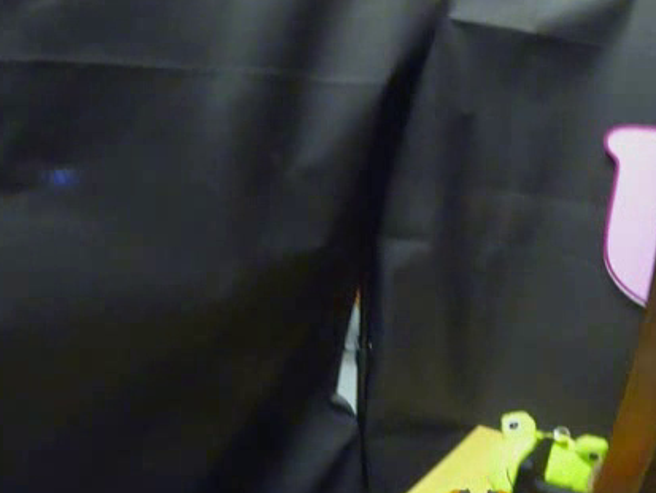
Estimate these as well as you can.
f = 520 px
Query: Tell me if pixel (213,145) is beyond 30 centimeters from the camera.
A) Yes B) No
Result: A
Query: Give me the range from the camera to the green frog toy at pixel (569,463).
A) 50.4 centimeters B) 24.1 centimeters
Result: A
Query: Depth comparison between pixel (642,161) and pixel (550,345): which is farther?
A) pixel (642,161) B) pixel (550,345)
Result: B
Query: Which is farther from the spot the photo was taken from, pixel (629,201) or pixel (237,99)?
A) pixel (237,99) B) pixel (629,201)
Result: B
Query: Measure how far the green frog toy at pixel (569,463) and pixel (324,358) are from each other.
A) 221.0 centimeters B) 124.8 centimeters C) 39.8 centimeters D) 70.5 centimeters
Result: C
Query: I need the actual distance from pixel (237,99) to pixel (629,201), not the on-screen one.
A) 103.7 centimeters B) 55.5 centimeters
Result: B
